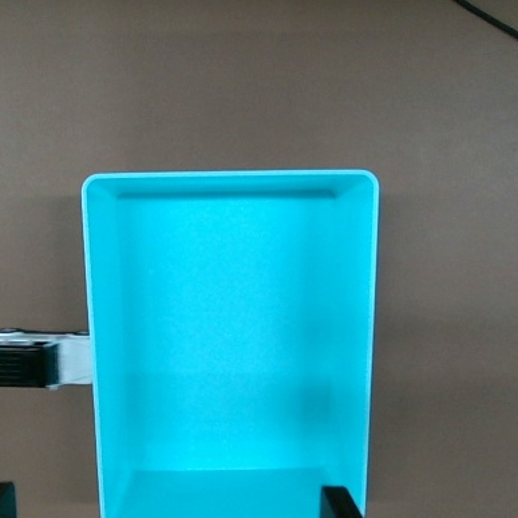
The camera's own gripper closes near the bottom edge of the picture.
For alignment with the toy at (30, 360), would you move the gripper left or right? Answer in a sentence. Relative to the end effector, the toy at (30, 360) falls on the left.
What forward advance puts the fingertips level with the toy at (30, 360)? No need to be exact. Answer in a sentence. Along the gripper's pointing direction, the toy at (30, 360) lies ahead of the fingertips by 12 inches.
